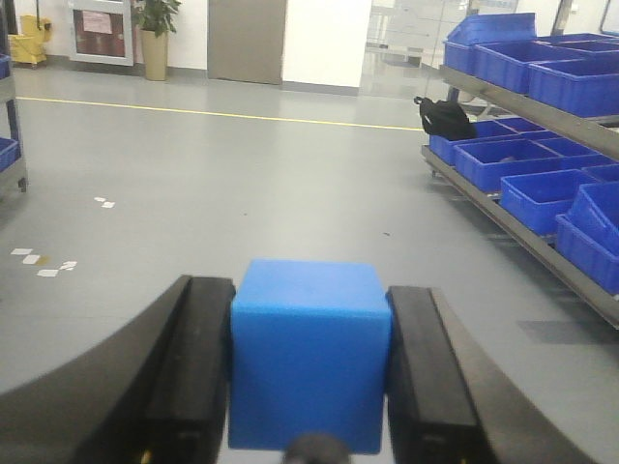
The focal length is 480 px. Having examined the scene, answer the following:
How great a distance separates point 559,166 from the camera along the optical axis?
2.46 m

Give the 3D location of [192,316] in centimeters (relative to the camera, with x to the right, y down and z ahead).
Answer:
(-2.2, 2.3, 10.1)

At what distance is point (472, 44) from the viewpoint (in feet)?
8.39

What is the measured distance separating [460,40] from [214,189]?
160.0 centimetres

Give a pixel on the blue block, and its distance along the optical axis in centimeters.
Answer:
(310,348), 10.1 centimeters

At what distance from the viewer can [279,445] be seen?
113 mm

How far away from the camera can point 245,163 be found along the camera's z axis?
309.9cm

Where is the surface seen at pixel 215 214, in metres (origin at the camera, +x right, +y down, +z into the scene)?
(-0.419, 0.027, 2.390)

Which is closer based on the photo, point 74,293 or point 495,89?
point 74,293

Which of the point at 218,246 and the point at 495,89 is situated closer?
the point at 218,246

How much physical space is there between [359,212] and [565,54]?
127.2 cm

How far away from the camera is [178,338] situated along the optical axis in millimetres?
96

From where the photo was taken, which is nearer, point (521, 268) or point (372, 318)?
point (372, 318)

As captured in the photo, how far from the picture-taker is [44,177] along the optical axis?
8.490ft

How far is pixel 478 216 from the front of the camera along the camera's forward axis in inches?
107.08

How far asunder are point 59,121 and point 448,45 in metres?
2.73

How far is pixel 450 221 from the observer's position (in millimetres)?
2606
